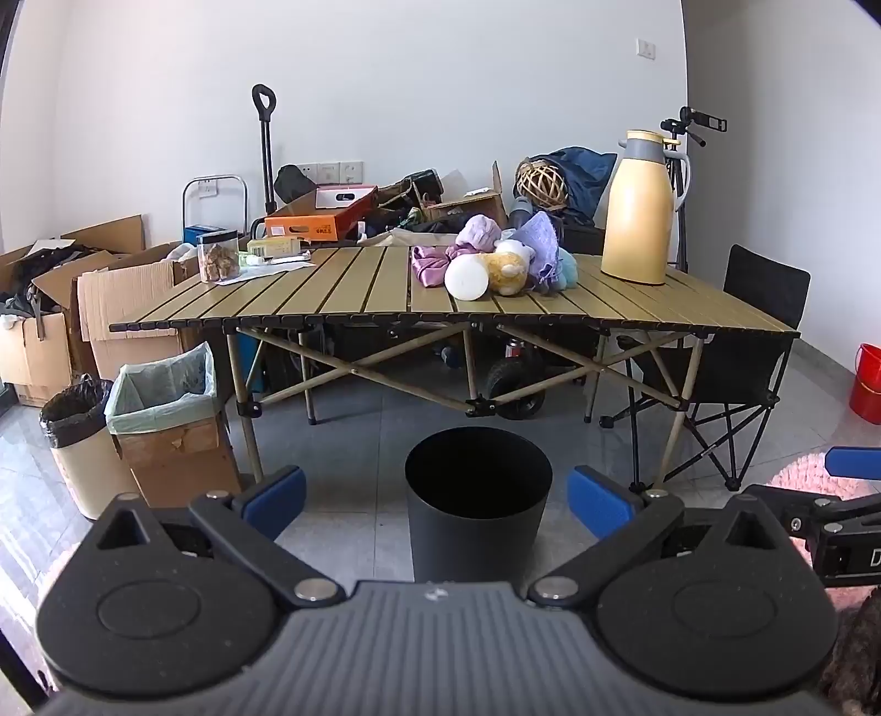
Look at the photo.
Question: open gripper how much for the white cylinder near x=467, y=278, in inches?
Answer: Around 2.3 in across.

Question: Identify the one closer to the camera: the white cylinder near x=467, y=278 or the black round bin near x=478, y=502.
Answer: Going with the white cylinder.

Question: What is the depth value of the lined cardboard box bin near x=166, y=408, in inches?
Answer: Approximately 22.5 in.

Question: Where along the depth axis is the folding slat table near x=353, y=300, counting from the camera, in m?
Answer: The depth is 0.557 m.

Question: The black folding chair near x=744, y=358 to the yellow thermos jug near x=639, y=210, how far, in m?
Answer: Roughly 0.487 m.

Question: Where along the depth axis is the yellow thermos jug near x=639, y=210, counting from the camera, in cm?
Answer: It's about 68.0 cm away.

